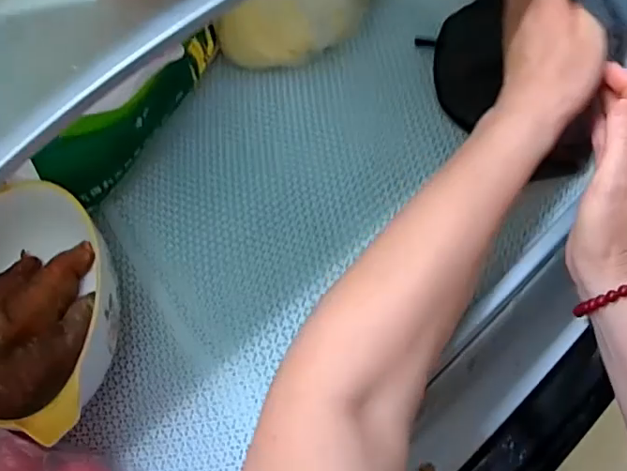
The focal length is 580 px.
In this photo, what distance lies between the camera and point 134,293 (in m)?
0.45

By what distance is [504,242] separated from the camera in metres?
0.41

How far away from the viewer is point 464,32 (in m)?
0.44

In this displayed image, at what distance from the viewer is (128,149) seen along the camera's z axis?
0.46 metres

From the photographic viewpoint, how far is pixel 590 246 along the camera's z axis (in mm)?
323

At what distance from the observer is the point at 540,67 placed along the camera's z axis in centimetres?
33.0

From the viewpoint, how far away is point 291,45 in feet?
1.58

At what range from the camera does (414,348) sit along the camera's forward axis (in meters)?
0.29
